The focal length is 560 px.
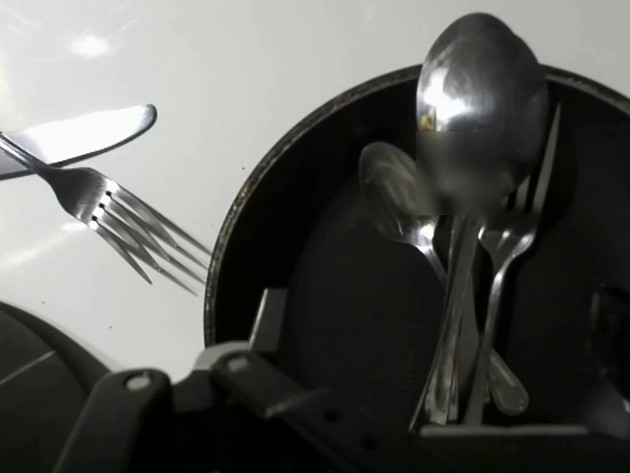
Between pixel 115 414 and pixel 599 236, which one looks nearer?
pixel 115 414

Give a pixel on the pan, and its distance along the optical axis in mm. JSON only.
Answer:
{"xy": [343, 296], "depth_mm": 247}

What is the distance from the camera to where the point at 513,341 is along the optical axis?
24.0 cm

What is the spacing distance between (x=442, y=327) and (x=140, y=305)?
13.6 cm

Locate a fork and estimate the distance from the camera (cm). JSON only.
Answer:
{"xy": [509, 240], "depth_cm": 22.3}

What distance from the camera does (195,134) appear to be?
0.796ft

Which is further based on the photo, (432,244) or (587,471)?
(432,244)

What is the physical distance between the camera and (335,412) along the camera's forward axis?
3.61 inches

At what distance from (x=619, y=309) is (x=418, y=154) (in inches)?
3.78

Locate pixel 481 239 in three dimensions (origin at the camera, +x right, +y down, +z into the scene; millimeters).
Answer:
(68, 1, 225)

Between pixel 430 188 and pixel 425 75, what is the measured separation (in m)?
0.05

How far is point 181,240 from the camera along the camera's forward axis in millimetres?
251

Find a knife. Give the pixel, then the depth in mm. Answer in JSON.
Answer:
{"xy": [85, 135], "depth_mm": 247}

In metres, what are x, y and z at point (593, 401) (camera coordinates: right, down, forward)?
(0.120, 0.071, 0.236)

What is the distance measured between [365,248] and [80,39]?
5.90 inches

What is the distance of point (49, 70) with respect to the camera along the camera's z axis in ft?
0.80

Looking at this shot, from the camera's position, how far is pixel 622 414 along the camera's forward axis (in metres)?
0.23

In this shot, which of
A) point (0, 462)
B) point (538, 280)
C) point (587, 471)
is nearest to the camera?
point (587, 471)

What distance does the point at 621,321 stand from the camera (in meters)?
0.14

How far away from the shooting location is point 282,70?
0.23 metres
